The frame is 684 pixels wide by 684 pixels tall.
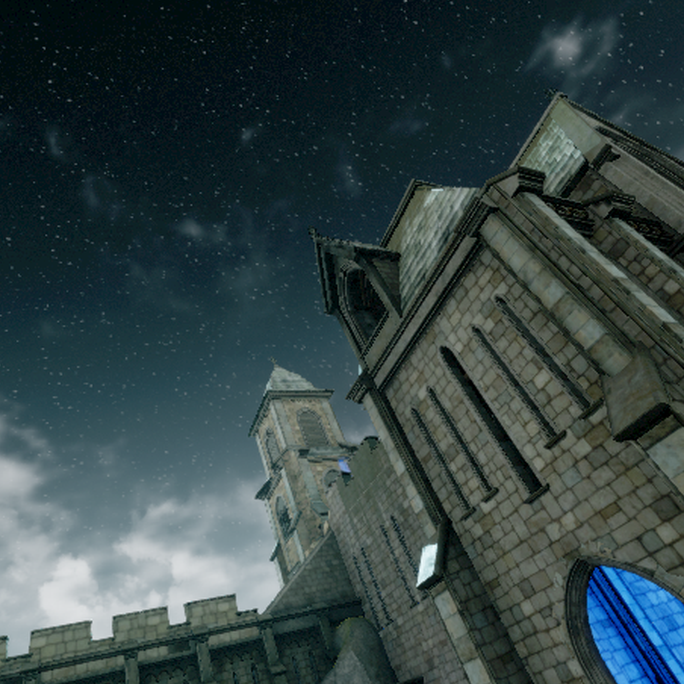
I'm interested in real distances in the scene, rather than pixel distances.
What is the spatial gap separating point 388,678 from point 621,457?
1523 centimetres

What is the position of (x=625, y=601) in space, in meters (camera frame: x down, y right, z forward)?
(6.94, 7.46, 13.18)

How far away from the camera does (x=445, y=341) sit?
13.9 m

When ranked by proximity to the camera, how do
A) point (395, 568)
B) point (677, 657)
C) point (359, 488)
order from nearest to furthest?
point (677, 657) < point (395, 568) < point (359, 488)

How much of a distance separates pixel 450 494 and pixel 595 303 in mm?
6222

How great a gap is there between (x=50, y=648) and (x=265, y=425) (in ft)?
74.3

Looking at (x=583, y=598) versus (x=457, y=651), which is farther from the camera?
(x=457, y=651)

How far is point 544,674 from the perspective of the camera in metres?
10.6

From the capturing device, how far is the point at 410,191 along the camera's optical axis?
19.5 metres

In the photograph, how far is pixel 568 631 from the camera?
1018 centimetres

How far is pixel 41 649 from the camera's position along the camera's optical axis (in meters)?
16.1

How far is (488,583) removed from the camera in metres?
12.1

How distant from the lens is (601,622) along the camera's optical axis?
42.0ft

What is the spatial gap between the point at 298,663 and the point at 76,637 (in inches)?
366

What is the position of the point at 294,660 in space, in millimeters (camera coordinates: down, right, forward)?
(13981, -2102, 19868)

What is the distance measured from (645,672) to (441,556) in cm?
572

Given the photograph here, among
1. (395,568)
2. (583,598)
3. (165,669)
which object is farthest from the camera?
(395,568)

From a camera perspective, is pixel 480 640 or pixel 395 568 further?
pixel 395 568

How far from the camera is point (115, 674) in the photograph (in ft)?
54.4

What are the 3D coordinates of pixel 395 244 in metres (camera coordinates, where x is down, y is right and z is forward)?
(-3.67, 1.95, 19.52)

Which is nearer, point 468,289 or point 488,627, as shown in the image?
point 488,627

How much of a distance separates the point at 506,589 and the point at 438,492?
2.99 meters

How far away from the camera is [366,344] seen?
657 inches
